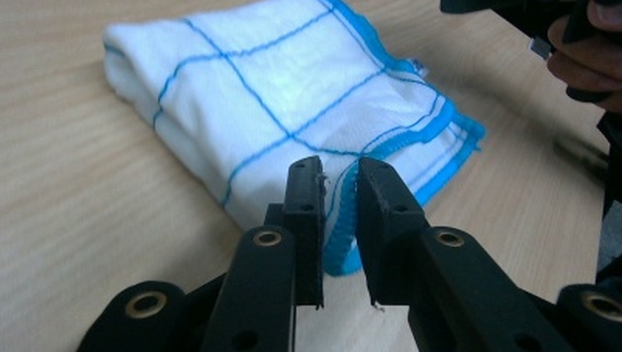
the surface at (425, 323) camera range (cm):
6.8
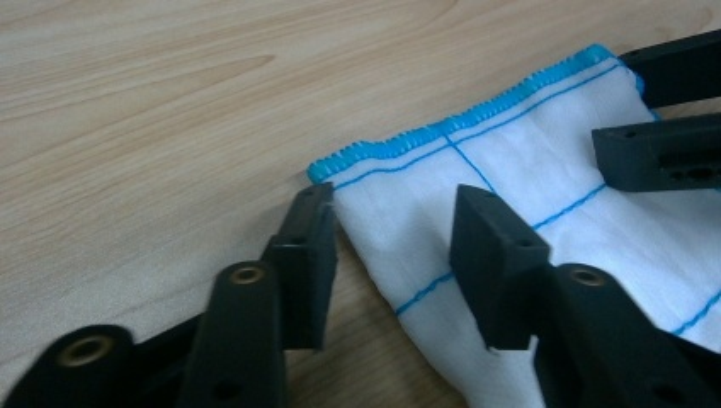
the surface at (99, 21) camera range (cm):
13.5
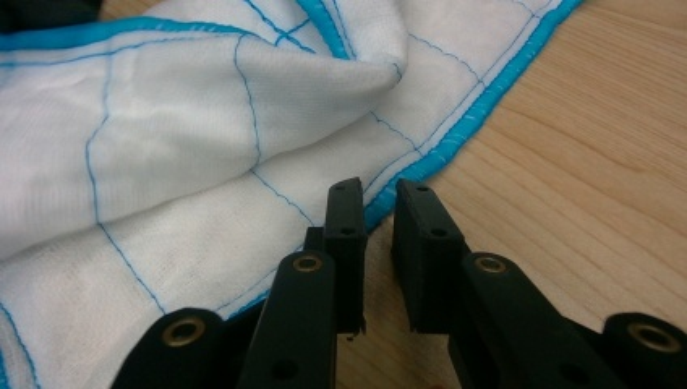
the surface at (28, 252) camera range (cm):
10.7
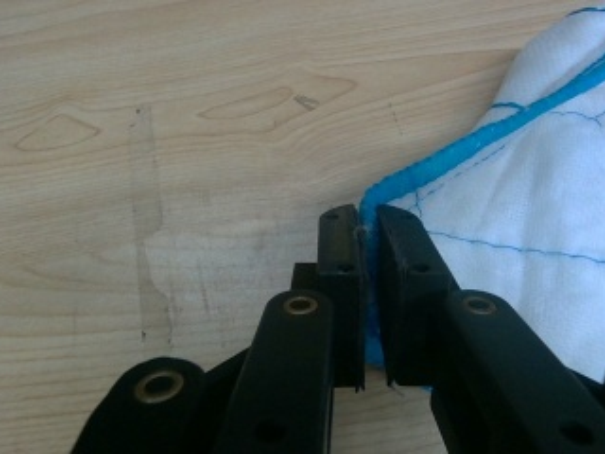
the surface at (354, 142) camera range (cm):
14.8
